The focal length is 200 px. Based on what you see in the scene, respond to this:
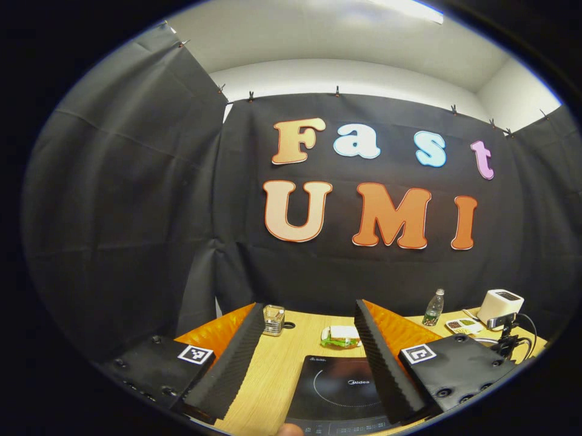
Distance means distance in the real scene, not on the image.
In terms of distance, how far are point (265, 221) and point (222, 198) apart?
0.260 metres

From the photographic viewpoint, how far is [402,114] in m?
0.785

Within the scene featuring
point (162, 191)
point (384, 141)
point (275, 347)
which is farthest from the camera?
point (384, 141)

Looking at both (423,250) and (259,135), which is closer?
(423,250)

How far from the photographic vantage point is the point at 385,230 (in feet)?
2.562

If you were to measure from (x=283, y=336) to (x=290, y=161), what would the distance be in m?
0.878

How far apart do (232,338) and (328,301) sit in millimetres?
867

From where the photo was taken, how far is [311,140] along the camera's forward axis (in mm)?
905

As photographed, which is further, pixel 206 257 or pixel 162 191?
pixel 206 257

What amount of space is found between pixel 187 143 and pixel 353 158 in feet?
2.533

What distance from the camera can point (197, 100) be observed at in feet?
2.376

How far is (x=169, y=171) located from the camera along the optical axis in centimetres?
63.7

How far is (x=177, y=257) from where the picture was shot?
672 mm

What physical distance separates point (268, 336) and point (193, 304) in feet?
1.252

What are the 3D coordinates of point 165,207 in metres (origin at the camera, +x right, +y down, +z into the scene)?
(-0.477, -0.046, 0.626)

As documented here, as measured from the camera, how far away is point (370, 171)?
82.2 cm

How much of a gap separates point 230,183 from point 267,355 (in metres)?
0.880

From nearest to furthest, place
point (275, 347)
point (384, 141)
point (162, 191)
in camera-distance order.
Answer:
point (275, 347)
point (162, 191)
point (384, 141)

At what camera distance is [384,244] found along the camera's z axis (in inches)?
30.59

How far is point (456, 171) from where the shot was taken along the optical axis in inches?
26.57

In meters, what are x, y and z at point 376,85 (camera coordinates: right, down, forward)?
(0.565, -1.052, 0.942)

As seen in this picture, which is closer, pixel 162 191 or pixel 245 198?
pixel 162 191

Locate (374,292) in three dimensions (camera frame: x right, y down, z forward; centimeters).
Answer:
(38.1, 39.3, 77.1)
